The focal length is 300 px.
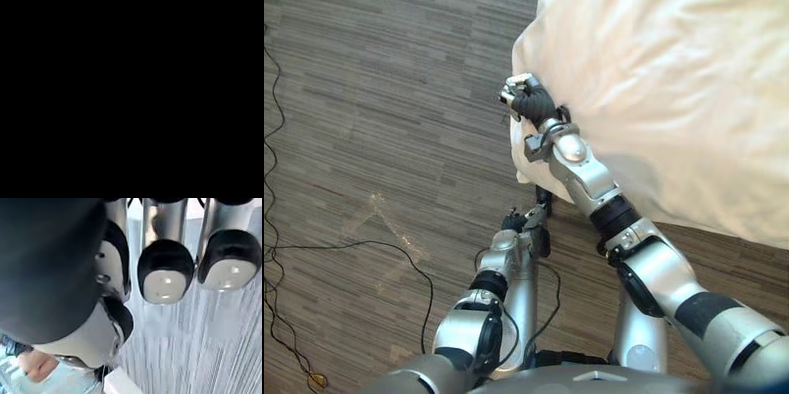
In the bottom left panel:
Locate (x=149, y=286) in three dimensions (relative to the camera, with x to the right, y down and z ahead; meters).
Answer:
(0.007, -0.003, 0.113)

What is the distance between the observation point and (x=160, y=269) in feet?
0.354

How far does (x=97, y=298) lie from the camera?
0.104 meters

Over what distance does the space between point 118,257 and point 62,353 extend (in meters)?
0.042

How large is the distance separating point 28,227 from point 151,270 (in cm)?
5.5

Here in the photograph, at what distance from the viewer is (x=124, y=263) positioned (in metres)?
0.117

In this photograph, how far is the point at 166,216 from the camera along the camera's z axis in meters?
0.115

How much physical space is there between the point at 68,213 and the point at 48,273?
16 mm

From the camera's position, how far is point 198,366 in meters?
1.351

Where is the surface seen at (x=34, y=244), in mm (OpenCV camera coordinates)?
(-20, -11, 65)

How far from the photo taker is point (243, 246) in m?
0.104

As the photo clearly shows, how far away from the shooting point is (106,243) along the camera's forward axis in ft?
0.345

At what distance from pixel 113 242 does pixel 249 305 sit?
0.987 metres

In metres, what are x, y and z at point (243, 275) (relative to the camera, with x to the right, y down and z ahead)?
(0.042, -0.008, 0.110)

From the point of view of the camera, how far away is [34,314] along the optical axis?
8.1 centimetres

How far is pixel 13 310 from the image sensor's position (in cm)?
7.7
